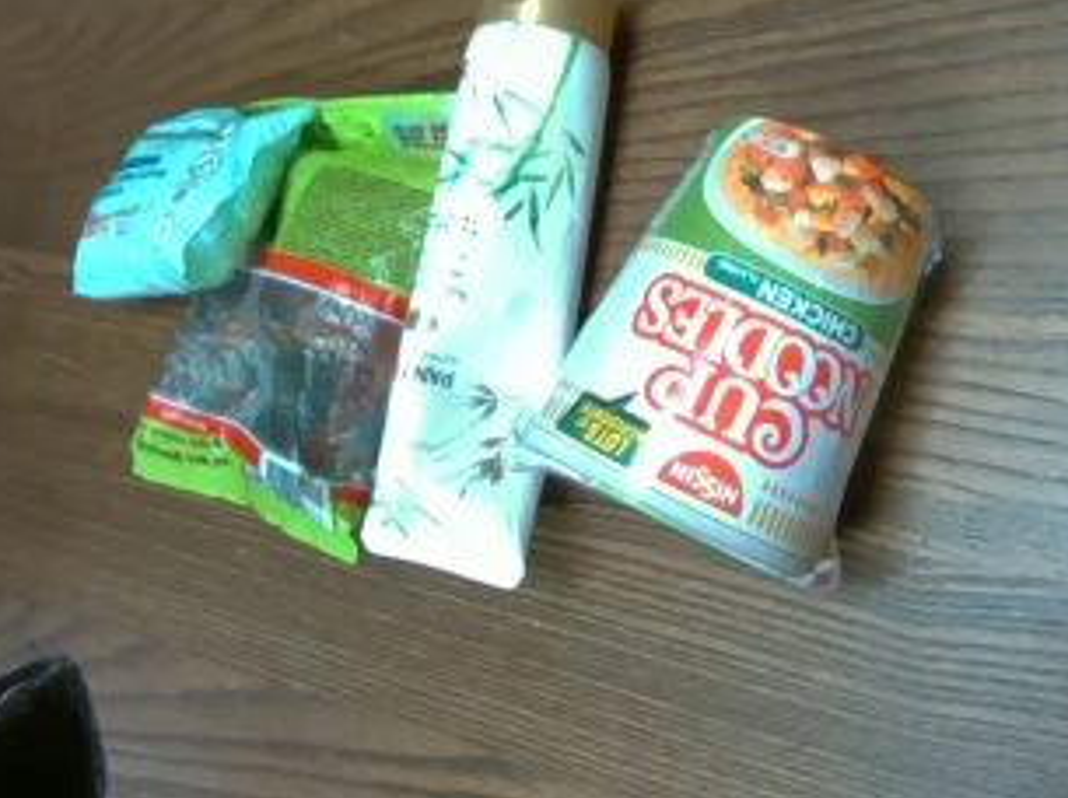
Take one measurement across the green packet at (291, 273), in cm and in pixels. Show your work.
True size ≈ 15.8 cm
Endpoints: (243, 503), (328, 103)
Size in the image = √((328 - 243)² + (503 - 103)²) = 409 px
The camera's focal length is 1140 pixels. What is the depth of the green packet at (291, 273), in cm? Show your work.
Depth = focal length · true size / size in the image = 1140 · 15.8 / 409 = 44.0 cm
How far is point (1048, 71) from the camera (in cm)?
34.0
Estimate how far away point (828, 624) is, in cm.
34.0
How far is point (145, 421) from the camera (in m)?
0.466
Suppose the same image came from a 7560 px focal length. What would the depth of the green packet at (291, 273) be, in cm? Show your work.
Depth = focal length · true size / size in the image = 7560 · 15.8 / 409 = 292.0 cm
